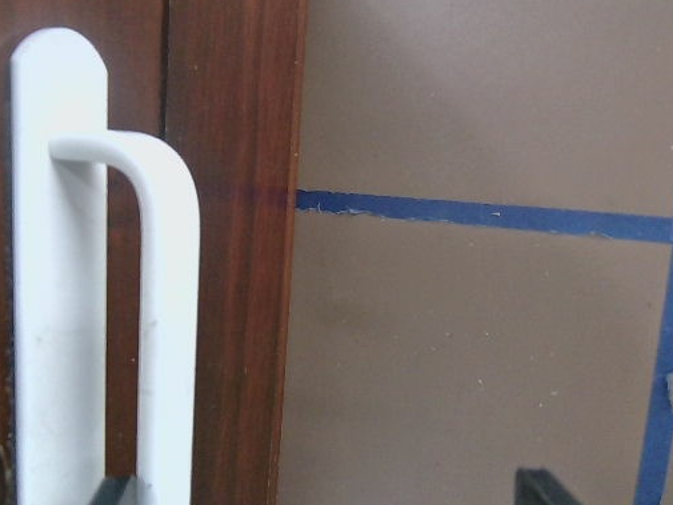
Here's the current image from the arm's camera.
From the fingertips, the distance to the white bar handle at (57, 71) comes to 11.8 centimeters.
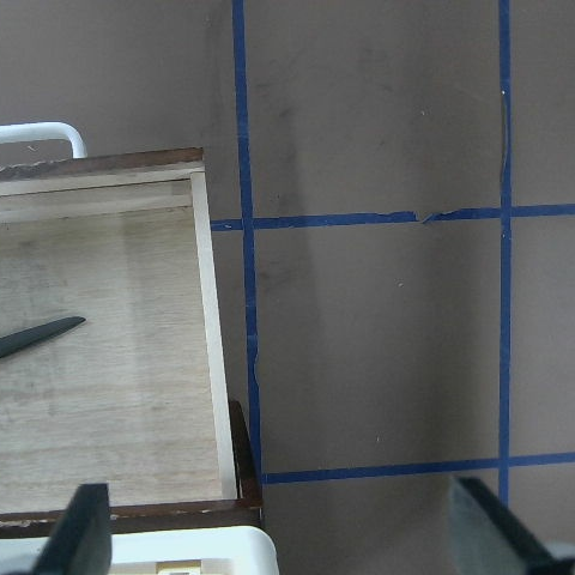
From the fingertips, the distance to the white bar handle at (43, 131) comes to 28.2 centimeters.
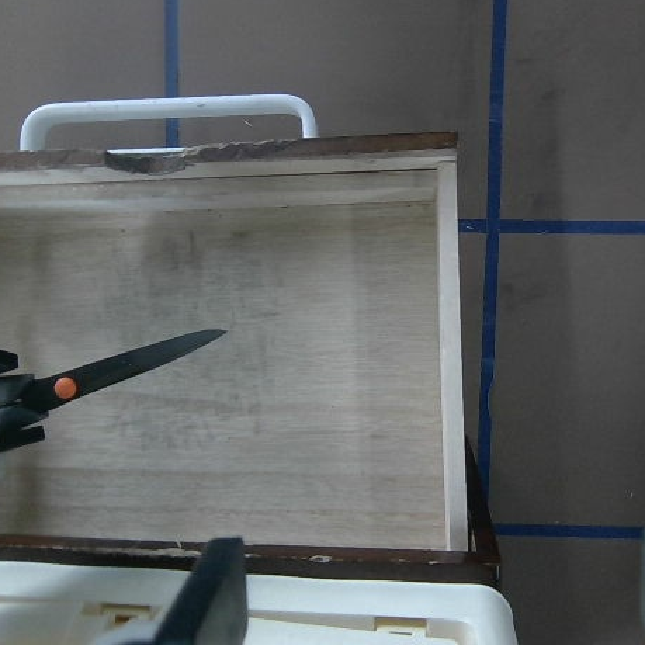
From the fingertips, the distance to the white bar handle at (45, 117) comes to 32.6 centimeters.
